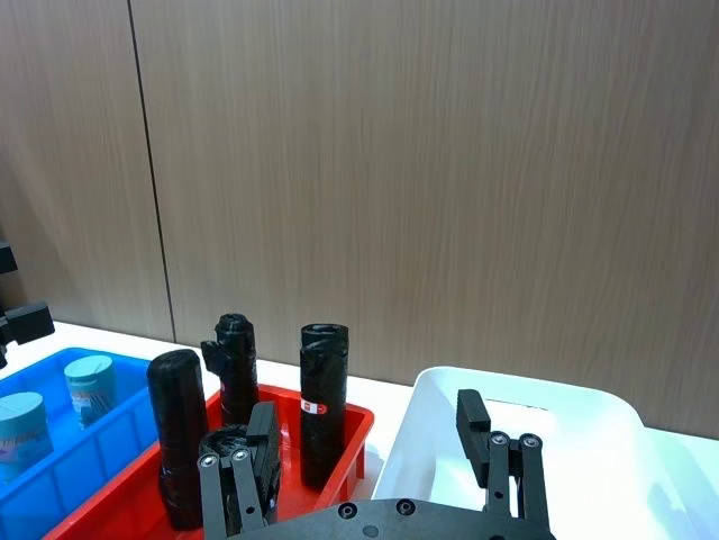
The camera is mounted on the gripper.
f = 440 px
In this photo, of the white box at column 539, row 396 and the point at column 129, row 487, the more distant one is the white box at column 539, row 396.
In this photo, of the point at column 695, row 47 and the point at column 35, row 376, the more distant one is the point at column 35, row 376.
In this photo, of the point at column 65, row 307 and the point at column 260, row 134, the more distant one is the point at column 65, row 307.
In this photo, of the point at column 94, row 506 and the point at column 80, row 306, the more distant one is the point at column 80, row 306.
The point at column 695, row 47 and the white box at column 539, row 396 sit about 37 cm from each other.
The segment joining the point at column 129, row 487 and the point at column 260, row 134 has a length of 43 cm.
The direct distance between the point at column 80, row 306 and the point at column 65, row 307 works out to 4 cm.
